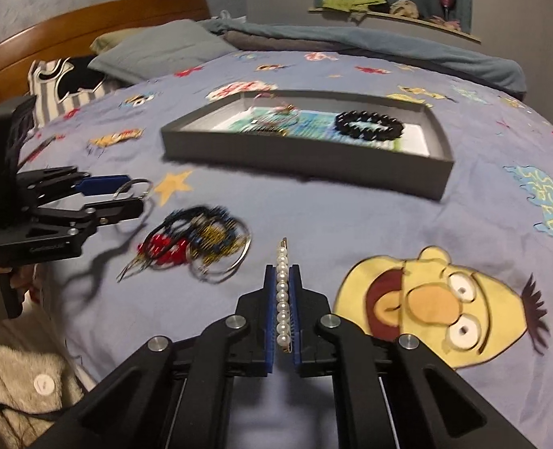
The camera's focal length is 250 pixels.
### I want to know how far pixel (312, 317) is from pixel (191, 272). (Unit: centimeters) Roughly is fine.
The distance from pixel (312, 317) to pixel (191, 272) is 11 cm.

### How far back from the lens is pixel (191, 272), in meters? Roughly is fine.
Measured from the camera, pixel (191, 272) is 0.16 m away.

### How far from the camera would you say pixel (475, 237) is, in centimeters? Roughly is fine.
Seen from the camera, pixel (475, 237) lies at a depth of 13 cm.

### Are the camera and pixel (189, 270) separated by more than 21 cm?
No.

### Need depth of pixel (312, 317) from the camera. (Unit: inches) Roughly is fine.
Pixel (312, 317) has a depth from the camera of 3 in.

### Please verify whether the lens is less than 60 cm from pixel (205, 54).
No.

